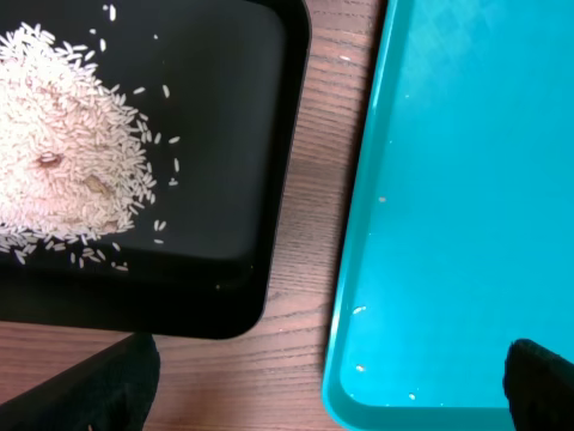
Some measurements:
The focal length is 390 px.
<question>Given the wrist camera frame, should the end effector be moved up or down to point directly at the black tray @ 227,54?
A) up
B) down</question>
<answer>A) up</answer>
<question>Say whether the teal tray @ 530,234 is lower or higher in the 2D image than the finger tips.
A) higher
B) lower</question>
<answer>A) higher</answer>
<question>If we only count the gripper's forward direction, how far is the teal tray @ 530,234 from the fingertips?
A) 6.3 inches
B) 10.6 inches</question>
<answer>A) 6.3 inches</answer>
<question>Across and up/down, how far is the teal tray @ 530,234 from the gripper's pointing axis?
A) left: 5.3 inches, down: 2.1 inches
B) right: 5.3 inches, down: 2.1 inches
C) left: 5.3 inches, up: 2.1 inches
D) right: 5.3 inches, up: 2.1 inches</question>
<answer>B) right: 5.3 inches, down: 2.1 inches</answer>
